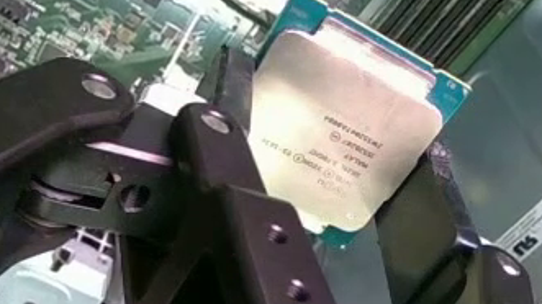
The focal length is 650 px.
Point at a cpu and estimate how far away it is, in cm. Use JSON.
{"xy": [347, 129], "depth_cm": 14.4}
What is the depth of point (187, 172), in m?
0.101
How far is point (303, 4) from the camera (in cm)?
13.6
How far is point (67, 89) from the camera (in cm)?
10.0
